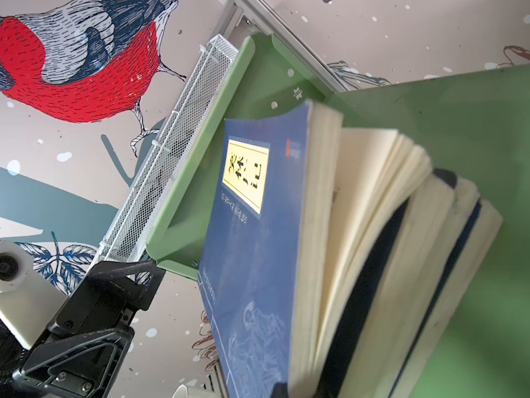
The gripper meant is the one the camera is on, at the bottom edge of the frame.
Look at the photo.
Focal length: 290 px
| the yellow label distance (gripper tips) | 4 inches |
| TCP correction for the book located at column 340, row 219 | 0 inches to the right, then 2 inches up |
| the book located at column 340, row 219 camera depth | 3 inches |
